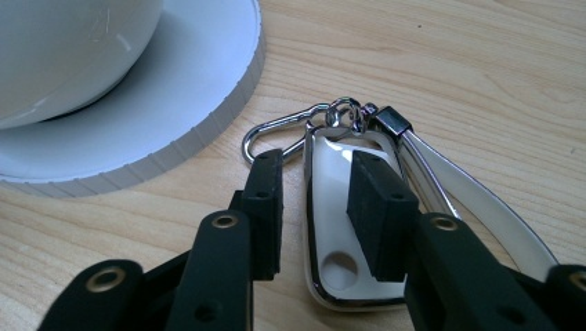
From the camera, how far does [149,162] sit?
12.5cm

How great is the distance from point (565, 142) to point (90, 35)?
7.56 inches

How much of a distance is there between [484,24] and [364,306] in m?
0.168

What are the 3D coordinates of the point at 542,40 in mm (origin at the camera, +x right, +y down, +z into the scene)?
(134, -67, 160)

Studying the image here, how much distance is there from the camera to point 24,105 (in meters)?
0.098

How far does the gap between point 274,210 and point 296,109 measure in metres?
0.082

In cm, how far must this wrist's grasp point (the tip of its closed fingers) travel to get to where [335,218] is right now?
1.8

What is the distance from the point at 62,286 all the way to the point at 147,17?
0.353 ft

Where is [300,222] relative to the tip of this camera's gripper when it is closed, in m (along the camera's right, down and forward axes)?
(-0.006, 0.017, 0.009)

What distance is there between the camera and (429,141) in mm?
136

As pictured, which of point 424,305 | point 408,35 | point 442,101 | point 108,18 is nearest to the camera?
point 424,305

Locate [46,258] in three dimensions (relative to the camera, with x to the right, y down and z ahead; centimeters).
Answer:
(-9.8, 3.7, 11.9)

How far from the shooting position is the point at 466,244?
6.1 centimetres

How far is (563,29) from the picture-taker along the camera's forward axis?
0.163 metres

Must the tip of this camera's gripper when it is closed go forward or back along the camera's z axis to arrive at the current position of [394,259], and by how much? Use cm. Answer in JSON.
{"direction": "back", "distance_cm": 3.8}

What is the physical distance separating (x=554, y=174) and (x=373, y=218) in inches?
4.12

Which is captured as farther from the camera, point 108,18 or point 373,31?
point 373,31

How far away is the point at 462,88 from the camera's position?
0.148 meters

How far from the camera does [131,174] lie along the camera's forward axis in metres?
0.125

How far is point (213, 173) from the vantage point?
0.133 metres

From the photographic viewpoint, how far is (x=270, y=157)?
3.81 inches

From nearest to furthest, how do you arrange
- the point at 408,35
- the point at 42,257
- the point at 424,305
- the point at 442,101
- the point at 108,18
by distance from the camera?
1. the point at 424,305
2. the point at 108,18
3. the point at 42,257
4. the point at 442,101
5. the point at 408,35

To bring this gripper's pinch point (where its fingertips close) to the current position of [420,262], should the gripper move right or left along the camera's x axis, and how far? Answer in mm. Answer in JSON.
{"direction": "right", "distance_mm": 20}

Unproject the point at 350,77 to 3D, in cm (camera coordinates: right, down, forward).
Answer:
(3.0, -4.5, 15.4)

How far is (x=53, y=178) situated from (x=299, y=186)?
0.325 ft

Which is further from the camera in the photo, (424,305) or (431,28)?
(431,28)

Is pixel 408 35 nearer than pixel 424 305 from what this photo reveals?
No
